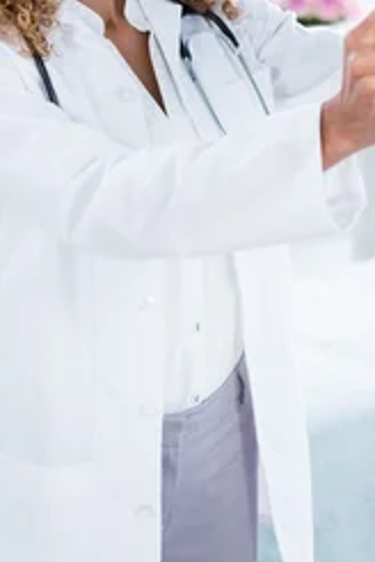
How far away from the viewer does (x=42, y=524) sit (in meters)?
1.47

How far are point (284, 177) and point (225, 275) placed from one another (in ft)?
1.00

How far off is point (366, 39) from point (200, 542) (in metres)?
0.55

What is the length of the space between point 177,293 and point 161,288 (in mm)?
29

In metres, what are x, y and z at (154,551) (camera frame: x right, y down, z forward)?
(-0.03, 0.23, 1.49)

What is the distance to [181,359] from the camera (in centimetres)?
151

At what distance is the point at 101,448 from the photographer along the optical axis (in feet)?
4.78

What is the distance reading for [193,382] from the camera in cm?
152

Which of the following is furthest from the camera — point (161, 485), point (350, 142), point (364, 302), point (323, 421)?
point (364, 302)

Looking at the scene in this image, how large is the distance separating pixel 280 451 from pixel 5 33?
46 cm

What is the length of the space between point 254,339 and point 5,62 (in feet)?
1.10

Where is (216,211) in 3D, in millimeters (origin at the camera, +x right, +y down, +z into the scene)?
(21, -52, 1267)

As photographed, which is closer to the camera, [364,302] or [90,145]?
[90,145]

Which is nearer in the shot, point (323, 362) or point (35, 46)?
point (35, 46)

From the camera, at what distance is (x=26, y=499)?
1473mm

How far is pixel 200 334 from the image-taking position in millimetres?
1519

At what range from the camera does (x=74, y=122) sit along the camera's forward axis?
4.64ft

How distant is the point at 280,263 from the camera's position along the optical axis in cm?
159

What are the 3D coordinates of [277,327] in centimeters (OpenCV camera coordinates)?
(8, 4, 156)

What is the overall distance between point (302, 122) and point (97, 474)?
1.25 feet

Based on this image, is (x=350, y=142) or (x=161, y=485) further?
(x=161, y=485)

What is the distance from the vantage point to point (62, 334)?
1.46 m

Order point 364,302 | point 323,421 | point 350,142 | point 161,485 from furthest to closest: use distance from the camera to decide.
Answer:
1. point 364,302
2. point 323,421
3. point 161,485
4. point 350,142
